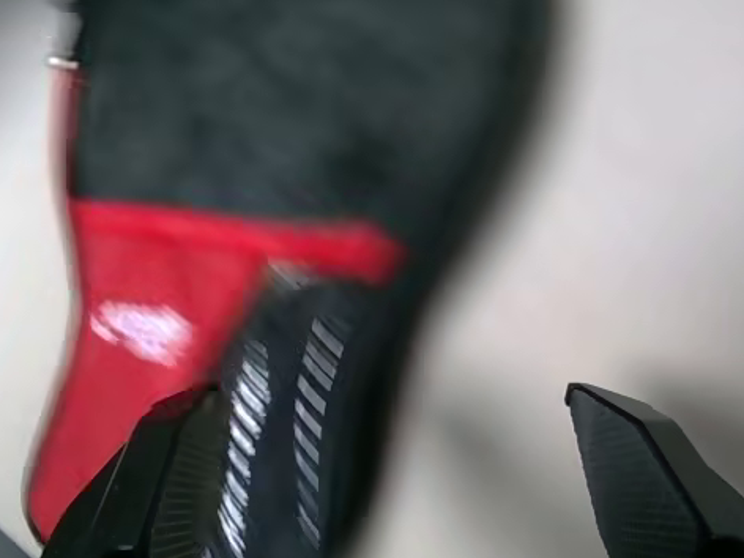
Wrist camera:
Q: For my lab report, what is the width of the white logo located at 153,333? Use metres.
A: Around 0.015 metres across.
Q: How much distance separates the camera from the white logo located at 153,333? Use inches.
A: I'd say 7.4 inches.
